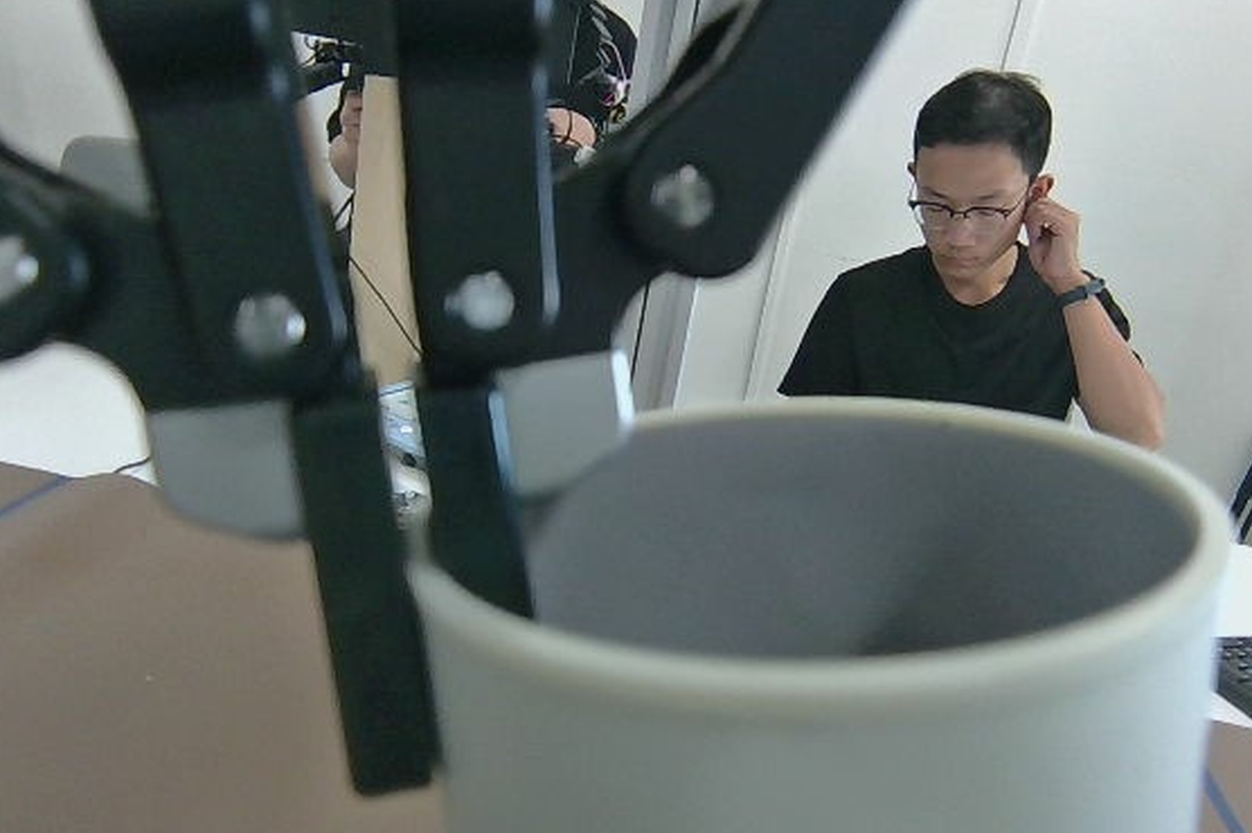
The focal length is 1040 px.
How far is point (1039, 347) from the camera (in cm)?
150.8
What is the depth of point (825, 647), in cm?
15.3
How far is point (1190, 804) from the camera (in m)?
0.094
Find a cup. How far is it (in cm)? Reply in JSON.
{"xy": [856, 687], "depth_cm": 7.7}
